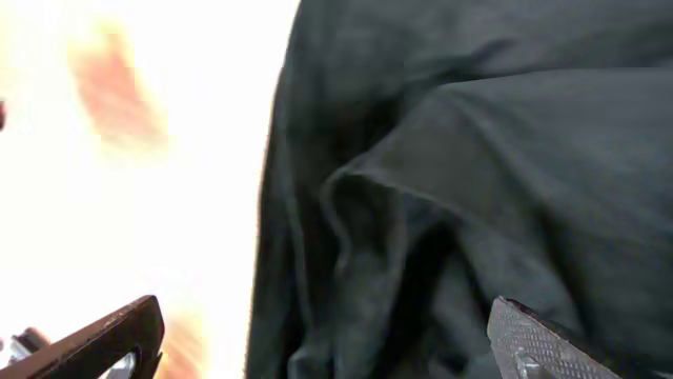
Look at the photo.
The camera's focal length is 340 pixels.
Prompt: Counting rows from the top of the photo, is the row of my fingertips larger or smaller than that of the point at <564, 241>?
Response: larger

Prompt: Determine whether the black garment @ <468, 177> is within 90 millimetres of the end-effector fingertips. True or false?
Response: false

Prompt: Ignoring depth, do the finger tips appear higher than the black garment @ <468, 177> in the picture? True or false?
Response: false

